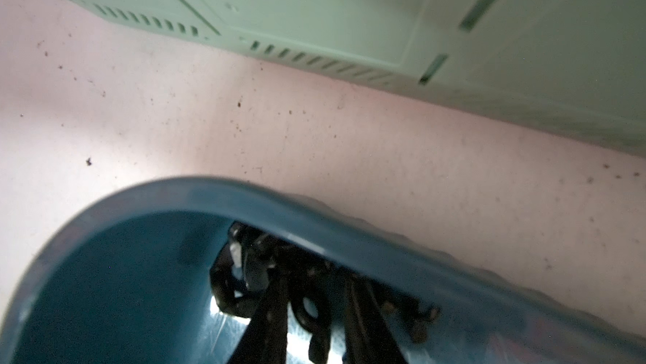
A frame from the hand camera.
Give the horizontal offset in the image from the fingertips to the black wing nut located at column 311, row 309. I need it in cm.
0.4 to the left
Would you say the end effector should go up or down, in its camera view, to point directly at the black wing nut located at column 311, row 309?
down
